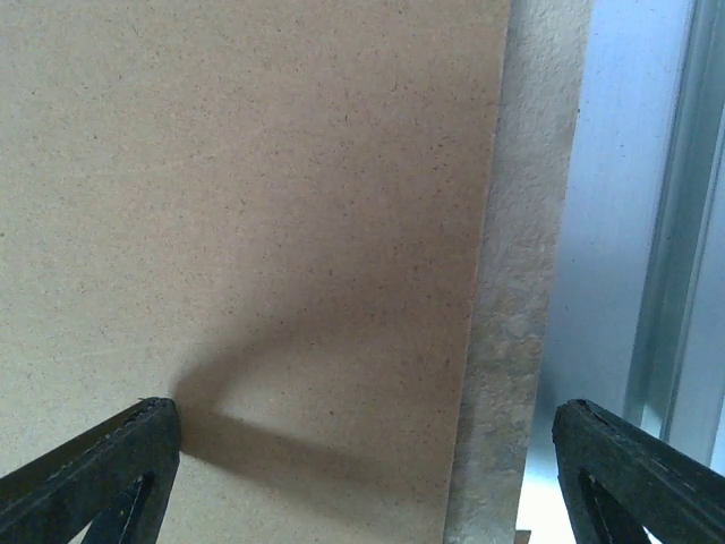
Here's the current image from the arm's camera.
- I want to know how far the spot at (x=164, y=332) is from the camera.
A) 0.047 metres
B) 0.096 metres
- B)
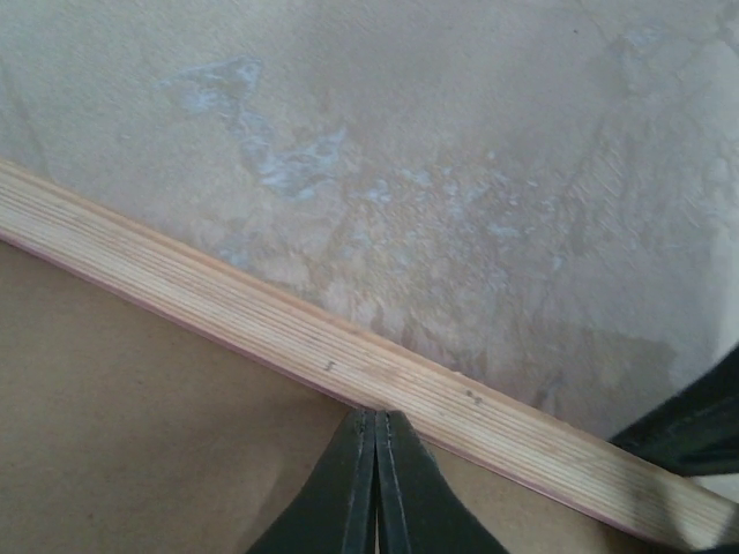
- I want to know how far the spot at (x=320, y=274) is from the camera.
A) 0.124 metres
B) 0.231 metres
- A)
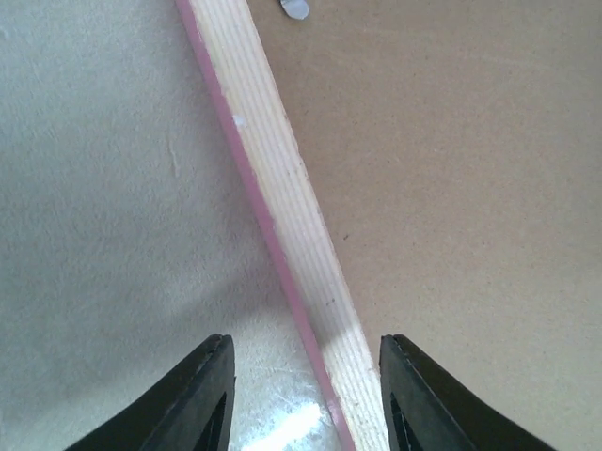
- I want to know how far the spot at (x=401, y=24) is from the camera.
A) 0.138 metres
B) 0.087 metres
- A)
